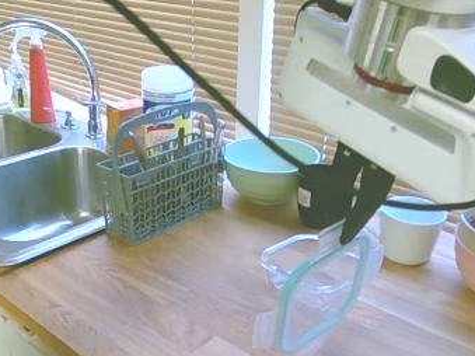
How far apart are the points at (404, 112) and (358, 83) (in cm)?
4.5
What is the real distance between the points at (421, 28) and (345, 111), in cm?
10.1
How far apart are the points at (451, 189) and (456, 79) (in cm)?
8.0
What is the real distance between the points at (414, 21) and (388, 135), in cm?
9.0
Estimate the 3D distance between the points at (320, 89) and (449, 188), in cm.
13.2
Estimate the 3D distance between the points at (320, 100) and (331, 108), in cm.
1.3
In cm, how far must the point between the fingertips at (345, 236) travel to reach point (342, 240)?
1.3
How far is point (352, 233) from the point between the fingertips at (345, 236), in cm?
1.9
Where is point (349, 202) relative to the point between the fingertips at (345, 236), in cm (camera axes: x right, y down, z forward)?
-0.4, -2.9, -3.1
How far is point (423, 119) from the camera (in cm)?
38.1
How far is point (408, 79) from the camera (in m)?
0.356
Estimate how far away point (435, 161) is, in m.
0.383
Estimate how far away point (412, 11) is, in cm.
33.4
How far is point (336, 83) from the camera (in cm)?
43.1
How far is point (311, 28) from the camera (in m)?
0.430
